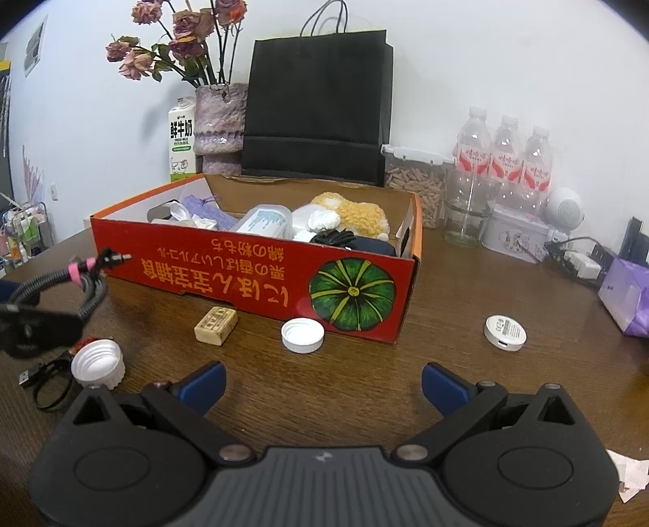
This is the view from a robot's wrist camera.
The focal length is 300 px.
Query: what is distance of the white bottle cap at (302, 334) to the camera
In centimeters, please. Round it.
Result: 21 cm
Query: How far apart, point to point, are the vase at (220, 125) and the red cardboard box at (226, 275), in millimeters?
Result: 426 mm
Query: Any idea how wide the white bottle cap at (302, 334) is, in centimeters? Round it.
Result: 3 cm
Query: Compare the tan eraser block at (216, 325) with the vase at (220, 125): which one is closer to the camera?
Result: The tan eraser block
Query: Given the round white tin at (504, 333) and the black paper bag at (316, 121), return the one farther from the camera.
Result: The black paper bag
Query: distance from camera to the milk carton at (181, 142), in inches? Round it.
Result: 22 in
